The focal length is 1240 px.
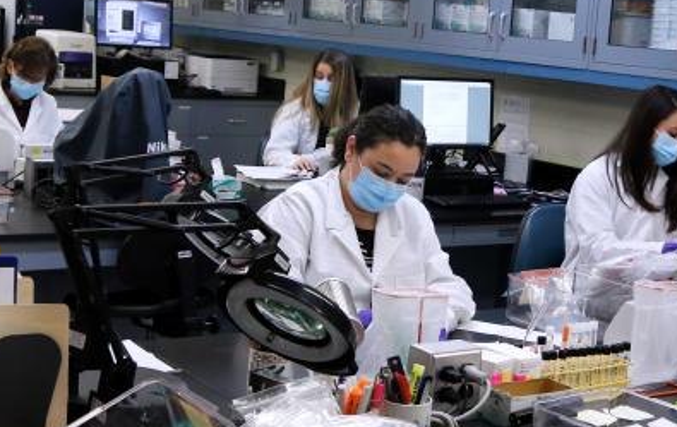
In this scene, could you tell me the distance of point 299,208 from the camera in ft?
9.80

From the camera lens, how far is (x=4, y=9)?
7005 millimetres

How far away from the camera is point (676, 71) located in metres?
4.32

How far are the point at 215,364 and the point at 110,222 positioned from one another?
72 centimetres

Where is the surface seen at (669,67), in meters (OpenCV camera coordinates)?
(1.17, -0.52, 4.34)

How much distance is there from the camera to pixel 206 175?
2037 millimetres

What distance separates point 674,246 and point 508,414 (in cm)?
115

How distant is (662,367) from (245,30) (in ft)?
14.9

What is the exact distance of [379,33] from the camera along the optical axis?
567 cm

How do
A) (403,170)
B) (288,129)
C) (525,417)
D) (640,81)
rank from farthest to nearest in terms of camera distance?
(288,129)
(640,81)
(403,170)
(525,417)

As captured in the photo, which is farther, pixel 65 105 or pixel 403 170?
pixel 65 105

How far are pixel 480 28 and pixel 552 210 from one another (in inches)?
60.4

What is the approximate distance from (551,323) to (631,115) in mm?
1556

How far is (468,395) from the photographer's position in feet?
6.82

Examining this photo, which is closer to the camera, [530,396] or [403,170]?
[530,396]

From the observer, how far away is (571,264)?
3528 mm

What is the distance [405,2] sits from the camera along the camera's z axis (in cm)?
558

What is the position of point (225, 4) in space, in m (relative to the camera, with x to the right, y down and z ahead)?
(-0.62, -1.16, 6.87)

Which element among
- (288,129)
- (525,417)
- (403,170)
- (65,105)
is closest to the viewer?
(525,417)

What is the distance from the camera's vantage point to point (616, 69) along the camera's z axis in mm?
4569

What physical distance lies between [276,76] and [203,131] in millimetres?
721

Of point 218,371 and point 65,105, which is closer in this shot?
point 218,371

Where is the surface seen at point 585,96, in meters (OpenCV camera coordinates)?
(1.09, -0.51, 5.40)
